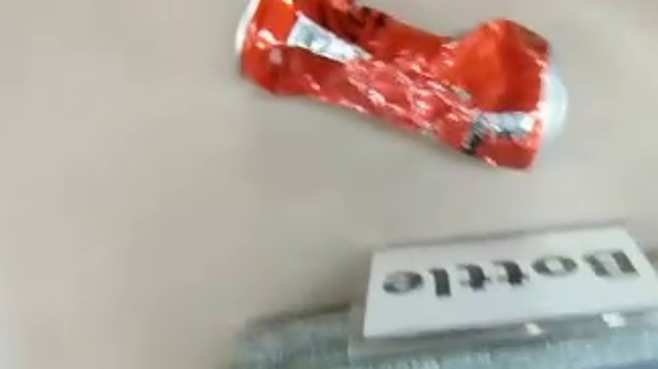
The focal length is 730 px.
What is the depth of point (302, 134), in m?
0.319
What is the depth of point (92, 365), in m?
0.331
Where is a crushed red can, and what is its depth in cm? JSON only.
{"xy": [480, 90], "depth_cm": 27.1}
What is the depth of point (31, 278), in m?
0.328
